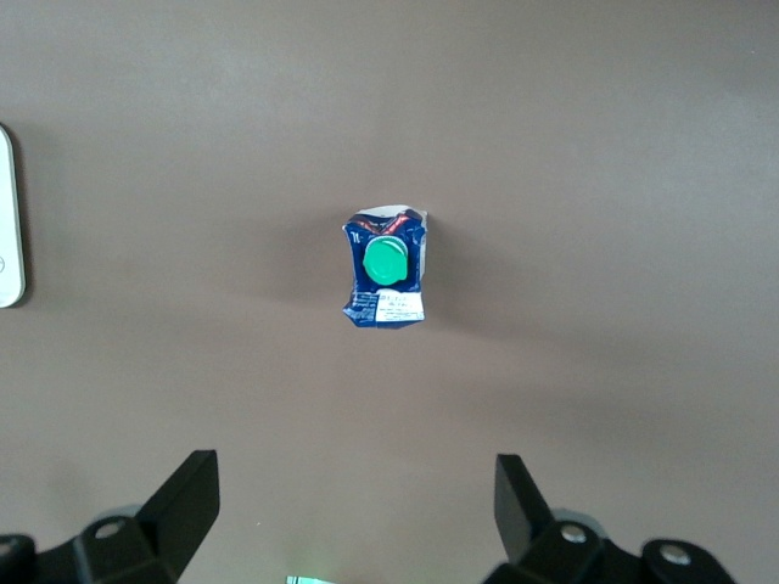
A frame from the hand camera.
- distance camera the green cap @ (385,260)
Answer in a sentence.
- The depth is 32.9 centimetres.
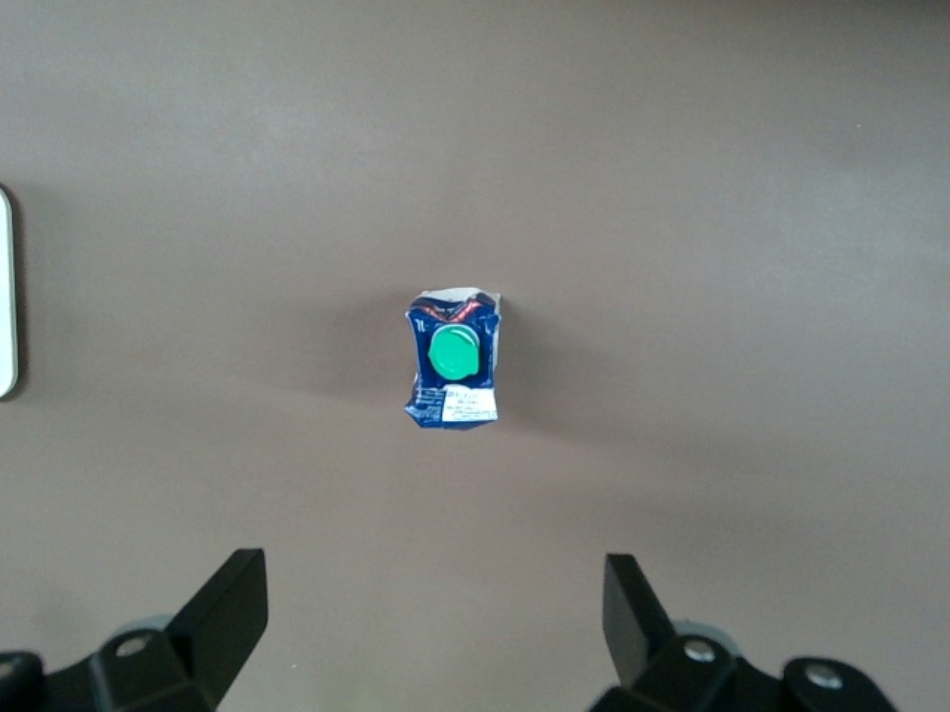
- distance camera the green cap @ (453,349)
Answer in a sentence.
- The depth is 35.5 centimetres.
